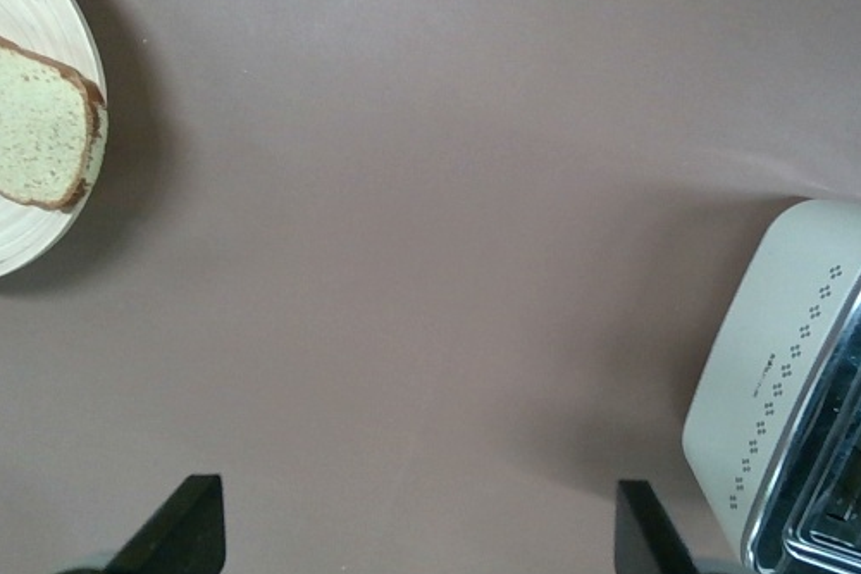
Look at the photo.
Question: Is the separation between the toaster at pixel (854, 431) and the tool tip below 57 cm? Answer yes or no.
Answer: yes

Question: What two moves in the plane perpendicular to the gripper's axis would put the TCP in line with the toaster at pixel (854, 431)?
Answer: right by 23.0 cm and down by 6.6 cm

